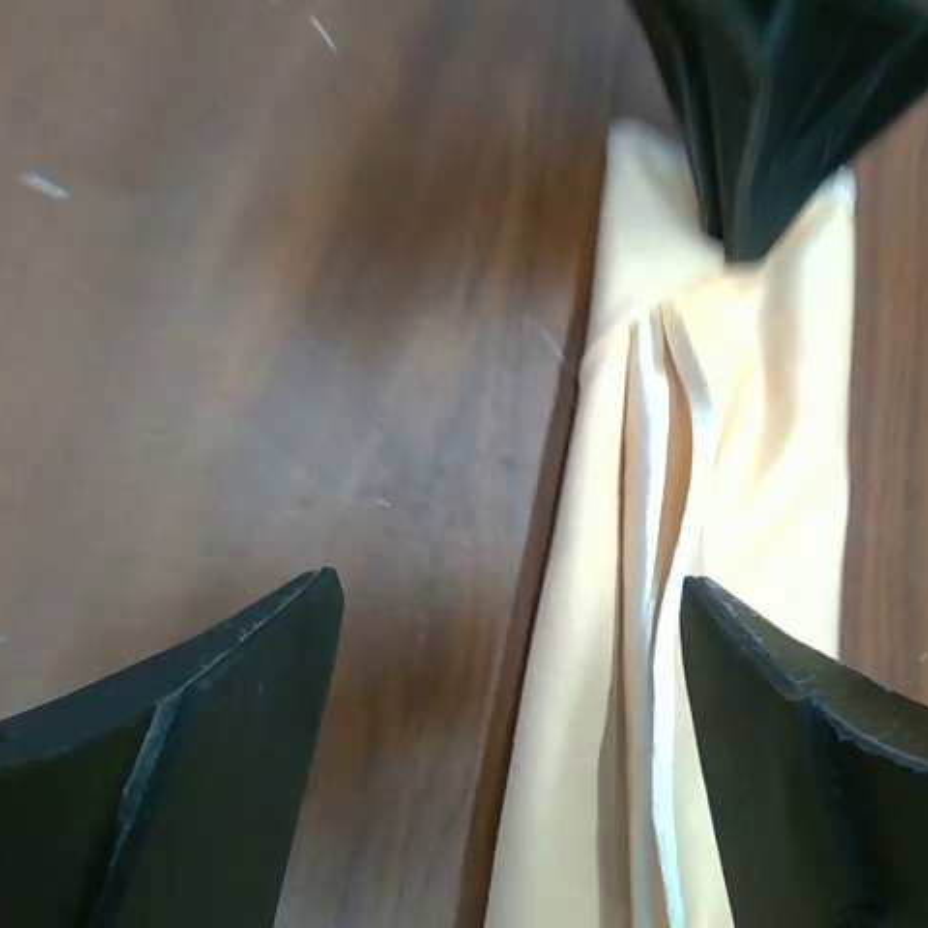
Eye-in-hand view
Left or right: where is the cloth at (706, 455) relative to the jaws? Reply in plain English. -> Aligning the TCP with the cloth at (706, 455) requires a shift to the right.
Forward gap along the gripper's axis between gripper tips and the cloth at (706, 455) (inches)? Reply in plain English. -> Along where the gripper points, the separation between its tips and the cloth at (706, 455) is 2.3 in.
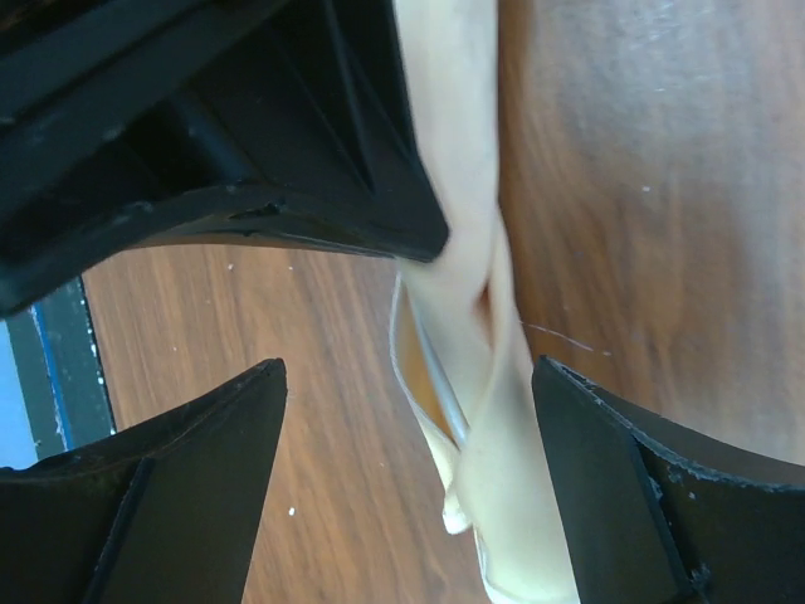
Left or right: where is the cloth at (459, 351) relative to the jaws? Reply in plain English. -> Aligning the TCP with the cloth at (459, 351) requires a shift to the right.
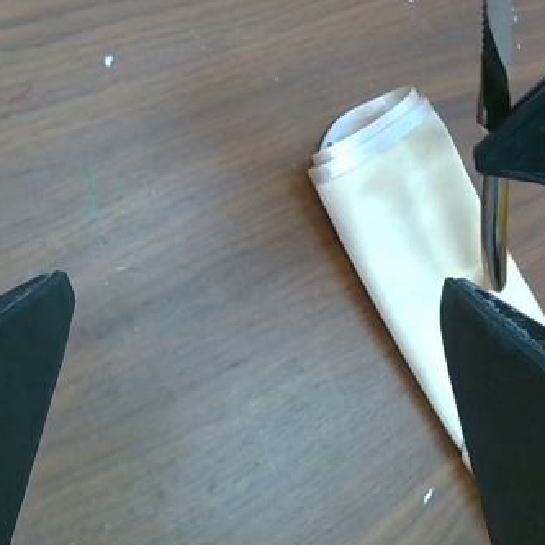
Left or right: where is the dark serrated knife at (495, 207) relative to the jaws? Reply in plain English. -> Aligning the TCP with the dark serrated knife at (495, 207) requires a shift to the right.
